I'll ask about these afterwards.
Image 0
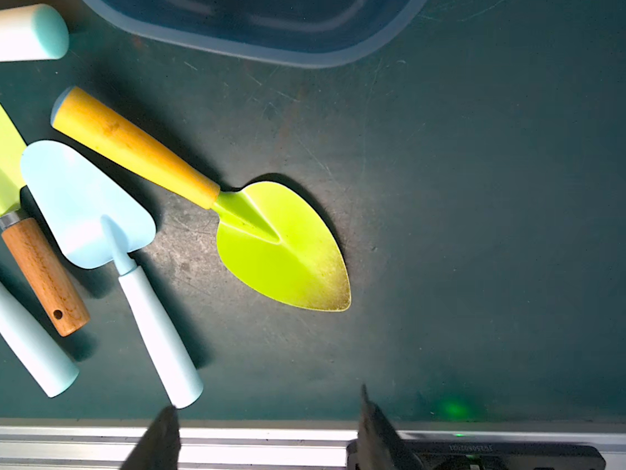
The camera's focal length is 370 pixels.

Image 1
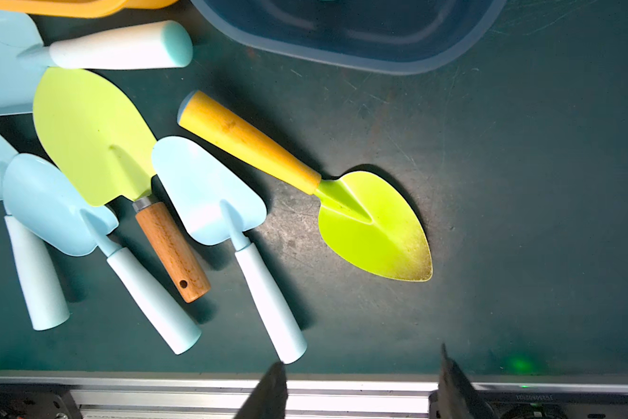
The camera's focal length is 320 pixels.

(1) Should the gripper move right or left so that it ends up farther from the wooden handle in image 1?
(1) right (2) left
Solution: 1
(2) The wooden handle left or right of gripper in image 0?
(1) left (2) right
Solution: 1
